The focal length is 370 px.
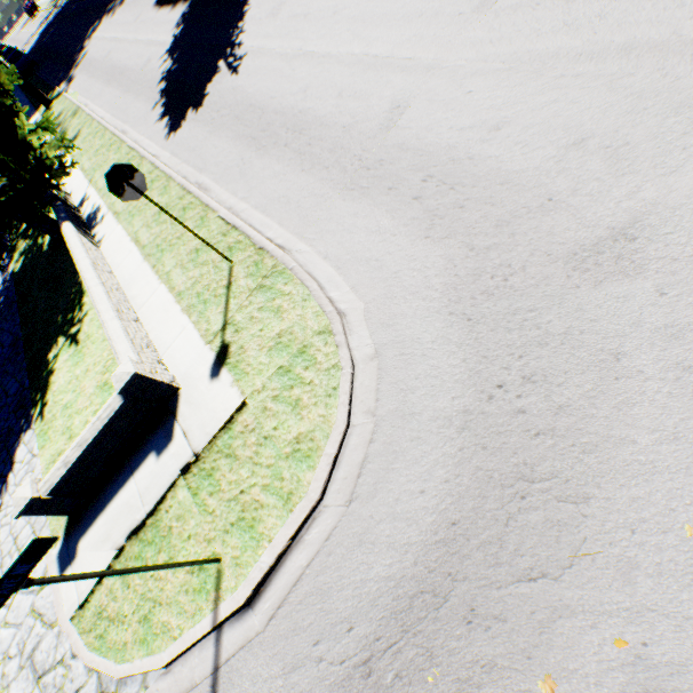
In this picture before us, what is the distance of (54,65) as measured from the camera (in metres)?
30.2

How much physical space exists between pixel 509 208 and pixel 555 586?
13.5ft

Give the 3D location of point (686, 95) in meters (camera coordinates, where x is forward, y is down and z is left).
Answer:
(4.08, -2.84, -3.86)

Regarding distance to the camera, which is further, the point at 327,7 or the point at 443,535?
the point at 327,7

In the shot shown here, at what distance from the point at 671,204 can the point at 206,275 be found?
7115 millimetres

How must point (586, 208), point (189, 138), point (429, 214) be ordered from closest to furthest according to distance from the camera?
point (586, 208)
point (429, 214)
point (189, 138)

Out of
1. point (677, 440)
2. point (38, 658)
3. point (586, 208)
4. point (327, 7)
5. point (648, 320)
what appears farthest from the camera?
point (327, 7)

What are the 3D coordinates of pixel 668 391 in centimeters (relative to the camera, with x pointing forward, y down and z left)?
(316, 40, -284)

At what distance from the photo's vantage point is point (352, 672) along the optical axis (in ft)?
11.7

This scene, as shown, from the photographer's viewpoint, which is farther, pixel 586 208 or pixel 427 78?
pixel 427 78

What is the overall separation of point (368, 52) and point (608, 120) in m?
5.52

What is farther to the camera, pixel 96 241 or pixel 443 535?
pixel 96 241

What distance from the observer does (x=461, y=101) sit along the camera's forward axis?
583 cm

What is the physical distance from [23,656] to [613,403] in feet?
29.5

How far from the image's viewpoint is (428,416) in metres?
4.13

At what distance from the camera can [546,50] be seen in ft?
17.6

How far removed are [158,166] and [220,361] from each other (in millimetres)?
7910

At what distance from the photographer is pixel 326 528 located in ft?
13.8

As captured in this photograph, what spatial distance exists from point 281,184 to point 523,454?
6.58 meters

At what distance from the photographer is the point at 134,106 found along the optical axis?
577 inches

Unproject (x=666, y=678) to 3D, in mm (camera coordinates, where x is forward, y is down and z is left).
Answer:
(2562, 2376, -2286)

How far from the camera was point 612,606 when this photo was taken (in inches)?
112

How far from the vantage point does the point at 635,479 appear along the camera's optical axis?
3.05 metres
